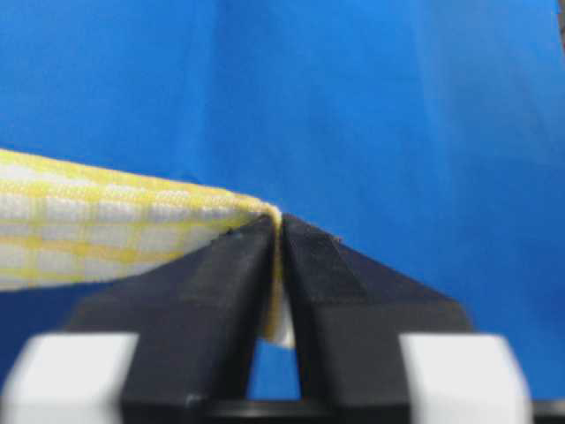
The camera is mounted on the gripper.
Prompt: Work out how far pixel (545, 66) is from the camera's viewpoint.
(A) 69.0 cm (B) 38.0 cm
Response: B

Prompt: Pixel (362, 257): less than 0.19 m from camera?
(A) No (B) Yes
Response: B

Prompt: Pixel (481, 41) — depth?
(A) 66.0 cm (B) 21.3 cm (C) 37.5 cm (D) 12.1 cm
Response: C

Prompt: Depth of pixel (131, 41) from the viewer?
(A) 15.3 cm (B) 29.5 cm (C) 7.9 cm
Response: B

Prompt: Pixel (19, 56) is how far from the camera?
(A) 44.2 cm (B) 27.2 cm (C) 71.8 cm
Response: B

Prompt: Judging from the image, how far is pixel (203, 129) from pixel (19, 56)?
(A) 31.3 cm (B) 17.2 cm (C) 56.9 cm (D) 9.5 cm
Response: D

